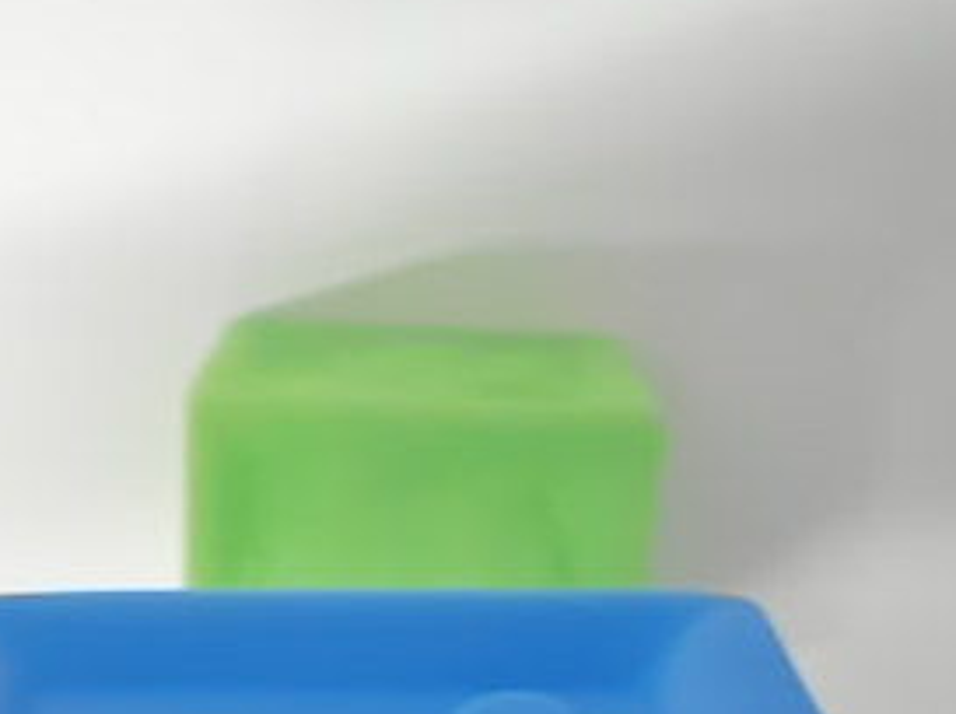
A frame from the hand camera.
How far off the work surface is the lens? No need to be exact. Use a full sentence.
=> The camera is 245 mm above the work surface.
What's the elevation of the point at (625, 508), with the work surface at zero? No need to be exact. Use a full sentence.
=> Measured up from the work surface, the point at (625, 508) is at 51 mm.
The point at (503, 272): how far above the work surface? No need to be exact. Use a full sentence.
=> Relative to the work surface, the height of the point at (503, 272) is 0 mm.
